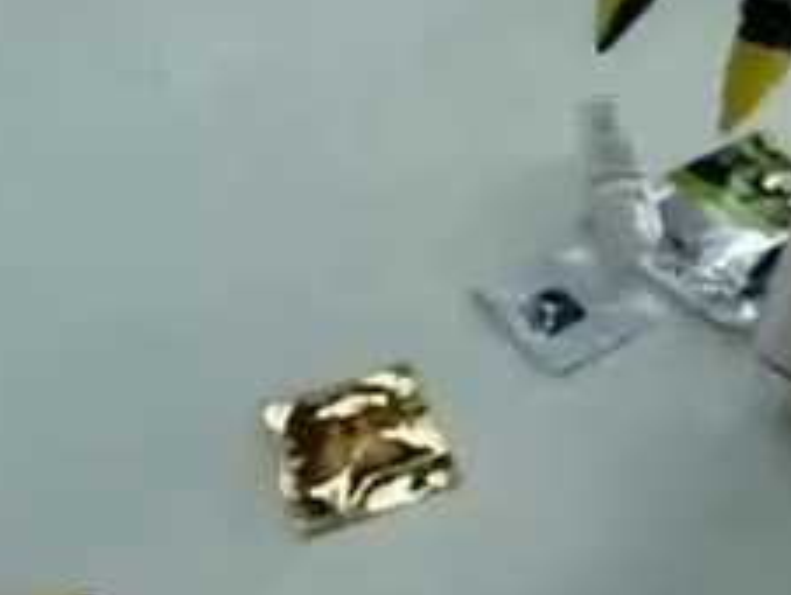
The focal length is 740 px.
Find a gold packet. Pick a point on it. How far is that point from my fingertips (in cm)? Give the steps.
Where the fingertips would meet: at (482, 576), depth ≈ 12.4 cm
Gold packet: at (365, 449), depth ≈ 27.1 cm
Forward = object depth − fingertip depth = 27.1 − 12.4 = 14.7 cm
Right of the fingertips ≈ -4.7 cm
Down from the fingertips ≈ 0.9 cm
Straight-line distance = √(forward² + right² + down²) = √(14.7² + (-4.7)² + 0.9²) = 15.5 cm
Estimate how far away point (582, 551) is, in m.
0.24
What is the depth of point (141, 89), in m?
0.49
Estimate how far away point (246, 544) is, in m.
0.24
